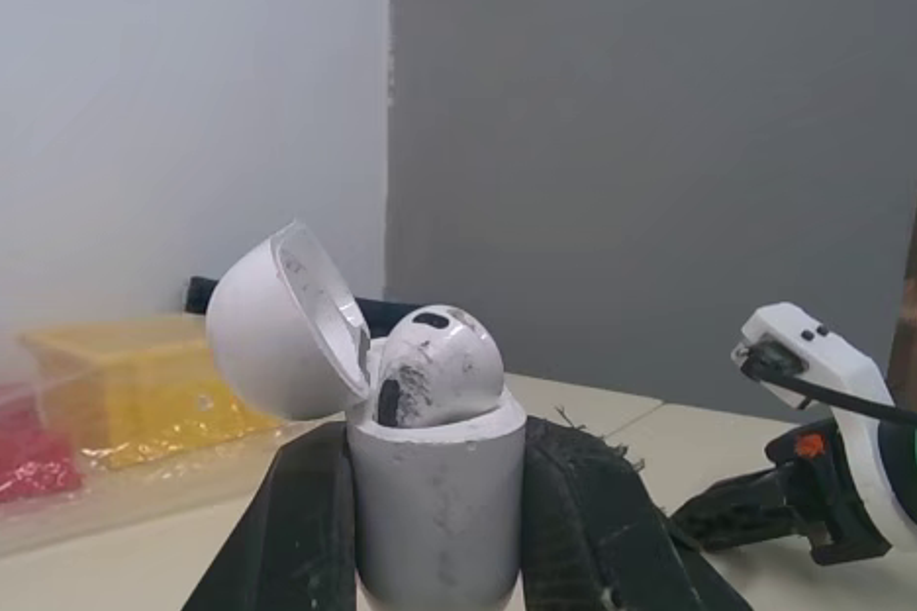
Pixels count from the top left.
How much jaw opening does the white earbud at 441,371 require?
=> 1.3 centimeters
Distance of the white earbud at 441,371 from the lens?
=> 8.2 centimeters
